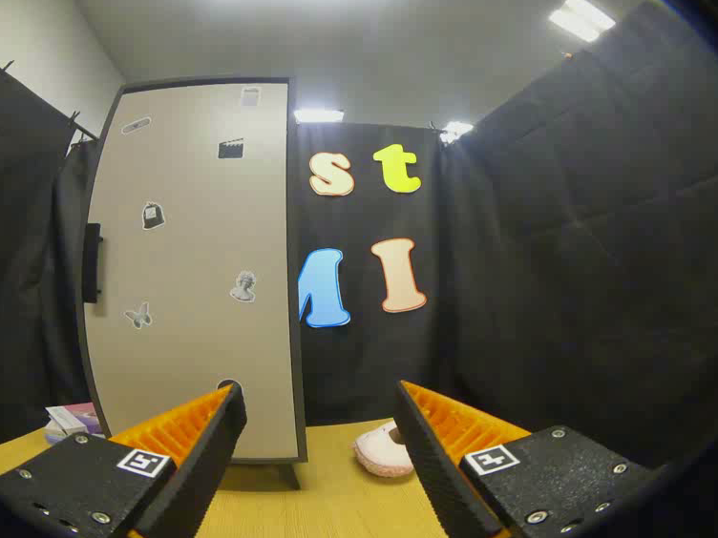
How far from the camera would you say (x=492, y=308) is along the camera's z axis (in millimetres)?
826

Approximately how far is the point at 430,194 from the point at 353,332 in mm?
680

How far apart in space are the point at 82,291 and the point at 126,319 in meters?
0.096

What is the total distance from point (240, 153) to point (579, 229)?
29.33 inches

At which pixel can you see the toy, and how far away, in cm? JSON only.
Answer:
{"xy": [382, 451], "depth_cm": 59.5}

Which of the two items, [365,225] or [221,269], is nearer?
[221,269]

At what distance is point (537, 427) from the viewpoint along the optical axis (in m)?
0.588

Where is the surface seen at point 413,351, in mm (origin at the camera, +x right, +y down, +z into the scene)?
(214, 356, 1109)

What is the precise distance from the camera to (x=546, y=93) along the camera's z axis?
59.8 centimetres

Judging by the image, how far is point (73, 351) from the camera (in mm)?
745

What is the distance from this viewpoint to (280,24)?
145.5 cm

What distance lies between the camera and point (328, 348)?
1127 mm

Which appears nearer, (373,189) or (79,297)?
(79,297)

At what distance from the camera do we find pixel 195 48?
58.27 inches

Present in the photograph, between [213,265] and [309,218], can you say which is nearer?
[213,265]

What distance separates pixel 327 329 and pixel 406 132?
1.123 meters

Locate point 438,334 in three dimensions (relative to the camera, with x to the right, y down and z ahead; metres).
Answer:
(0.285, 0.262, 1.031)

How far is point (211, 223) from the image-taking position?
44.4cm
